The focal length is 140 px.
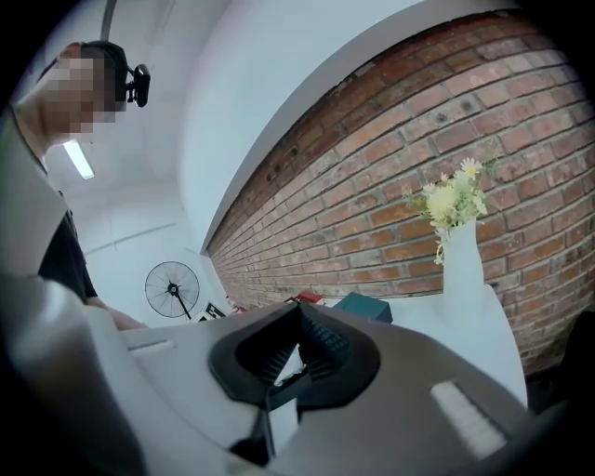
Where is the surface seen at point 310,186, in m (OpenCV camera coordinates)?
(0.039, -0.180, 0.506)

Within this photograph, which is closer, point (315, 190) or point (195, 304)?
point (315, 190)

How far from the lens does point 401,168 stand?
30.1 centimetres

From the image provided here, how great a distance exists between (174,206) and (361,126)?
322.4 centimetres

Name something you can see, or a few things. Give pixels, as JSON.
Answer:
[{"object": "fan", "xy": [171, 288]}]

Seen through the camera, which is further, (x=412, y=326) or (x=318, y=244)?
(x=318, y=244)

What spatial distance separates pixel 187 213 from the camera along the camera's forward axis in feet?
6.651

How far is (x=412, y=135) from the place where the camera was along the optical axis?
0.252m

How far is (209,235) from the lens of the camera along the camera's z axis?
1.420 metres

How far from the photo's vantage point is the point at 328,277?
0.574 m

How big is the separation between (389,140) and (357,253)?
0.358 metres

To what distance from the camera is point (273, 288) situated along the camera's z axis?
0.932 metres

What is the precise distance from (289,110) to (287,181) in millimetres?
278

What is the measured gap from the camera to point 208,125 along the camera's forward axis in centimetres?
65.1

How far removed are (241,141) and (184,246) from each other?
2.610 m

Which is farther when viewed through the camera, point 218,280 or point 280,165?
point 218,280

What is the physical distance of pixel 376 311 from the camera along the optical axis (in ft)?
1.000

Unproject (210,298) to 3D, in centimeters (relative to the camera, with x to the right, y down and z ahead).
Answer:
(-165.0, 119.9, 220.9)
